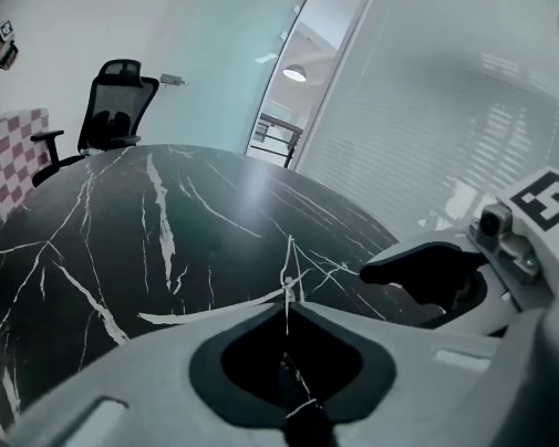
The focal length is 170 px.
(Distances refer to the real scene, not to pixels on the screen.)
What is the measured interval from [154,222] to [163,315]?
11.9cm

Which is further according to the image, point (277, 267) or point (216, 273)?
point (277, 267)

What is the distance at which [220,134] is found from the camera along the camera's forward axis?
4.652ft

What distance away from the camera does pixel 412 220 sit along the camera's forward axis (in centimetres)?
46.5

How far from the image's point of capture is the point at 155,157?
1.086ft

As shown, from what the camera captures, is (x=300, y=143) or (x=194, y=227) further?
(x=300, y=143)

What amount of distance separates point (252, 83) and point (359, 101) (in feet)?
3.818

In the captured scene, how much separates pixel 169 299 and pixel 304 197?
381 millimetres

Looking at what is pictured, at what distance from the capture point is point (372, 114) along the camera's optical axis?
55.6 centimetres

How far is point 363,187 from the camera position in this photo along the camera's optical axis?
611 mm

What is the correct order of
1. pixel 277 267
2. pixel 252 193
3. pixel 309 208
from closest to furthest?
pixel 277 267 < pixel 252 193 < pixel 309 208

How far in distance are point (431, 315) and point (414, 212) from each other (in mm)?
379

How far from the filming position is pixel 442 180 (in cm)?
38.1

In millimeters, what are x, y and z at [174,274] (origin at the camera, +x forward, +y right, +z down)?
(135, -95, 46)

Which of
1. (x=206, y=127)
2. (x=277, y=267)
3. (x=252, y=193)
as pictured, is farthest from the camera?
(x=206, y=127)

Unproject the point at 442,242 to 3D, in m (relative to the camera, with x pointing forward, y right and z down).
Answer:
(0.115, 0.148, 0.018)

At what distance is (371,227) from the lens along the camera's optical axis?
439 mm

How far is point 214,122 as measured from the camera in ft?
4.335

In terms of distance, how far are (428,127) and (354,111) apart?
0.331 meters

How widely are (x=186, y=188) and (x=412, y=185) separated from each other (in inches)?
25.10

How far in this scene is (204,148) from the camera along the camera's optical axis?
20.62 inches

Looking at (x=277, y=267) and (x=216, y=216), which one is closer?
(x=277, y=267)

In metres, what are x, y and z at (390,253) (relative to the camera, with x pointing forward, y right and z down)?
(0.144, 0.109, 0.030)
